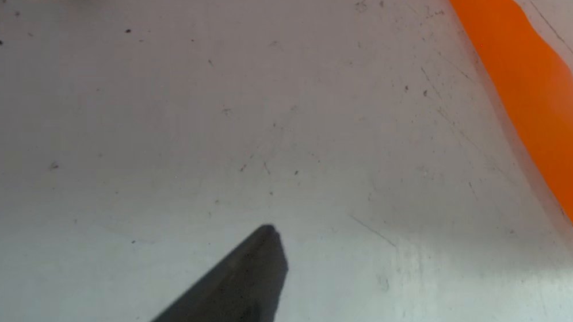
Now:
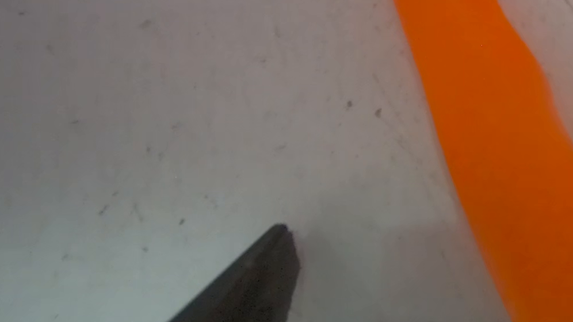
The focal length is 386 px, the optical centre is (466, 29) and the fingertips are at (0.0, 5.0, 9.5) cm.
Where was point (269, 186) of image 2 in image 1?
[355, 145]
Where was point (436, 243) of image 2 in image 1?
[466, 176]
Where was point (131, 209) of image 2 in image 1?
[262, 166]
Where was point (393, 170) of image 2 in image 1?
[435, 129]
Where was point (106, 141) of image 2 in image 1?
[246, 121]
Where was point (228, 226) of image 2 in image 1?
[327, 174]
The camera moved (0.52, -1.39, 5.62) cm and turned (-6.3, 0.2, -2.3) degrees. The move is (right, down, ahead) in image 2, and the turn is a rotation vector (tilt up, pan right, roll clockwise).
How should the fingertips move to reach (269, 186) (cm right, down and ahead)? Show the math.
Same point in image 1: (355, 145)
Lens distortion: small
Corrected for the turn = (355, 145) rotated by (6.3, -0.2, 2.3) degrees = (353, 96)
Shift in y = 96 - 186 = -90 px
Pixels from centre = 96 - 29 = 67 px
Depth = (focal length * move down - pixels from centre * move ahead) / shift = (386 * (-1.39) - 67 * 5.62) / (-90) = (-536.54 - 376.54) / (-90) = -913.08 / (-90) = 10.1 cm
Right of the camera: about -5.1 cm
Down from the camera: about 3.9 cm
From the fingertips = (right, down, depth) - fingertips = (-5.1, 3.9, 10.1) - (0.0, 5.0, 9.5) = (-5.1, -1.1, 0.6) cm
Between the fingers? no
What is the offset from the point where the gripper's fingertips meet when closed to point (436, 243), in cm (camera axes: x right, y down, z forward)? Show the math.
Same point in image 1: (466, 176)
Lens distortion: small
Corrected for the turn = (466, 176) rotated by (6.3, -0.2, 2.3) degrees = (460, 129)
Shift in y = 129 - 243 = -114 px
Pixels from centre = 129 - 29 = 100 px
Depth = (focal length * move down - pixels from centre * move ahead) / shift = (386 * (-1.39) - 100 * 5.62) / (-114) = (-536.54 - 562) / (-114) = -1098.54 / (-114) = 9.6 cm
Right of the camera: about -0.8 cm
Down from the camera: about 5.0 cm
From the fingertips = (right, down, depth) - fingertips = (-0.8, 5.0, 9.6) - (0.0, 5.0, 9.5) = (-0.8, 0.0, 0.1) cm
Between the fingers? yes
